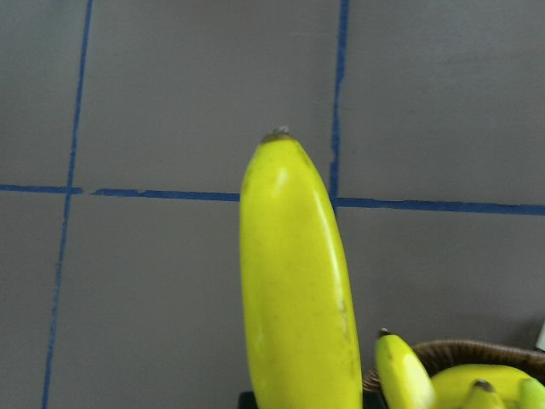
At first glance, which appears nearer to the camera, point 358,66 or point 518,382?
point 518,382

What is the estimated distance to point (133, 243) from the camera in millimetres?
530

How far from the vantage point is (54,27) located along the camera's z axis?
0.621 metres

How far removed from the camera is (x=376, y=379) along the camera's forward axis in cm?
38.4

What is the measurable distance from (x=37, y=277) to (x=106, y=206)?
16.3 centimetres

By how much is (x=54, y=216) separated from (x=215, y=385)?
0.342m

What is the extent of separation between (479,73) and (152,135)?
0.399m

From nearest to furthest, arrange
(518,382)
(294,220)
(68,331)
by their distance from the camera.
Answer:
(294,220)
(518,382)
(68,331)

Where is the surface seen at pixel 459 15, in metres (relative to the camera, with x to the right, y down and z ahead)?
(0.193, -0.195, 0.408)

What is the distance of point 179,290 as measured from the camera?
1.636 ft

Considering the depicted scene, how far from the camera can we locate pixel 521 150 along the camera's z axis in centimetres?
37.7

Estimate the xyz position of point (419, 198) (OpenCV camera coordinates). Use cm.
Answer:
(15.0, -0.5, 40.6)

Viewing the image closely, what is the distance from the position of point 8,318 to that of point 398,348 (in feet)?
1.917

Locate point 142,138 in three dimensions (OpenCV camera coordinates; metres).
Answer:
(-0.179, -0.089, 0.539)

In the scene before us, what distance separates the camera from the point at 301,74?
46.4 centimetres

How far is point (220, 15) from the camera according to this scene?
1.678ft

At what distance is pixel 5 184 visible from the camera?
63.0cm

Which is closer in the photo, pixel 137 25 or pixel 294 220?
pixel 294 220

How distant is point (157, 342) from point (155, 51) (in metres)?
0.389

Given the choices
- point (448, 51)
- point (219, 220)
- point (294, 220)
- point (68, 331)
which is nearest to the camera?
point (294, 220)

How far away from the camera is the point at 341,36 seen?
0.451 m

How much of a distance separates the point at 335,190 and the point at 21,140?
1.680ft

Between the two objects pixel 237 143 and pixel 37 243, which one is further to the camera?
pixel 37 243
